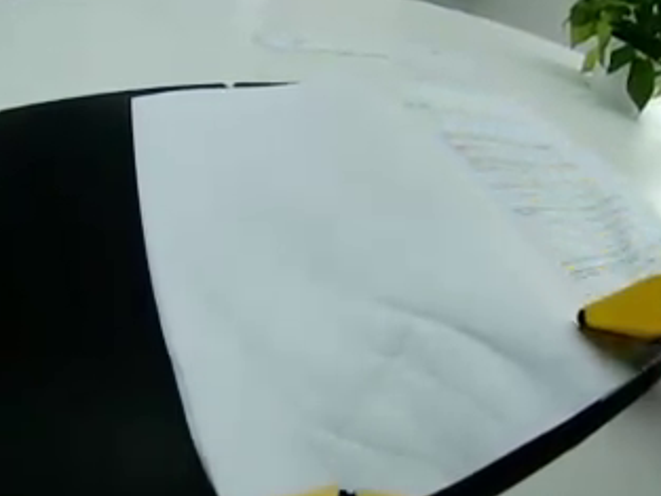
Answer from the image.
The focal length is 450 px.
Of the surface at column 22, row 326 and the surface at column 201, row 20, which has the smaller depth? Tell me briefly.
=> The surface at column 22, row 326, it seems.
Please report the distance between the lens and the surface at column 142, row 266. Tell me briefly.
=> 0.172 m.
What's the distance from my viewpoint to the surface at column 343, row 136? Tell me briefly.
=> 0.280 m from the camera.
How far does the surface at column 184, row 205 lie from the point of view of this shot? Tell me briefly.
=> Roughly 0.203 m.
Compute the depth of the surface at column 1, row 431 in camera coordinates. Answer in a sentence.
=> Its depth is about 0.106 m.
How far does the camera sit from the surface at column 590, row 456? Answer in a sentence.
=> The surface at column 590, row 456 sits about 0.142 m away.
